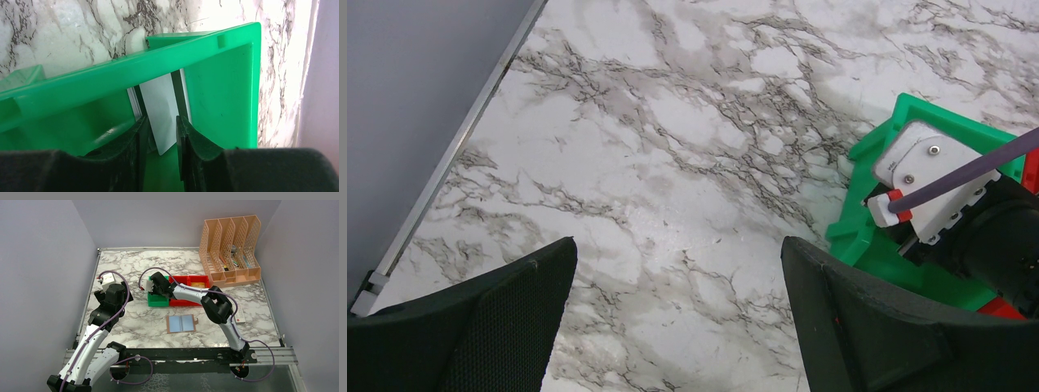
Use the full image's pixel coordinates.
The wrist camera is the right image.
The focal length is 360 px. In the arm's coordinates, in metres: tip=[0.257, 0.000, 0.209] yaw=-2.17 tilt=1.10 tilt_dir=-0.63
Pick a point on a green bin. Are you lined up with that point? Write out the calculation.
Green bin: pixel (877, 256)
Spot straight below the gripper: (674, 266)
Offset right in the picture ≈ 0.206 m
Offset up in the picture ≈ 0.009 m
Picture right, in the arm's axes = (cos(yaw), sin(yaw)) = (cos(-2.17), sin(-2.17)) = (-0.564, -0.826)
Picture up, in the arm's axes = (-sin(yaw), cos(yaw)) = (0.826, -0.564)
Move = offset right × picture right + offset up × picture up = 0.206 × (-0.564, -0.826) + 0.009 × (0.826, -0.564) = (-0.109, -0.175) m
New position = tip + move = (0.257, 0.000) + (-0.109, -0.175) = (0.148, -0.175) m
Distance to move = √((-0.109)² + (-0.175)²) = 0.206 m
Lined up (within 0.02 m)? 0.206 ≥ 0.02, so no
